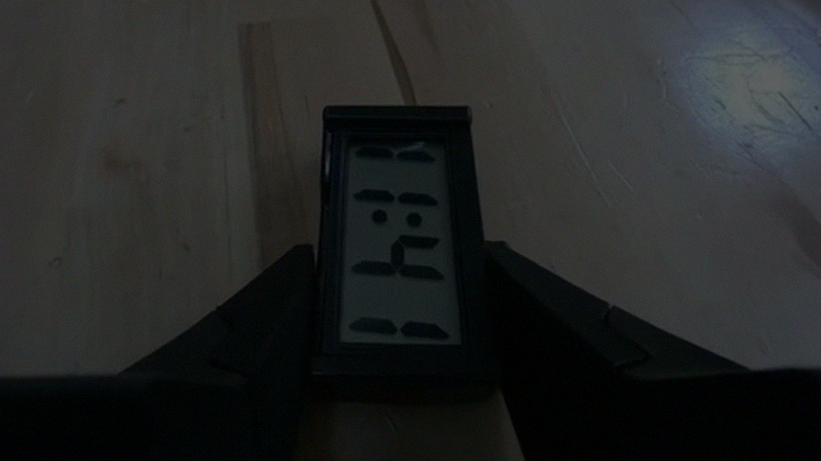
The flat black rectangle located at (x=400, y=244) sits one hundred two millimetres from the camera.
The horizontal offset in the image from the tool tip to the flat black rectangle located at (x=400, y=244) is two millimetres left.
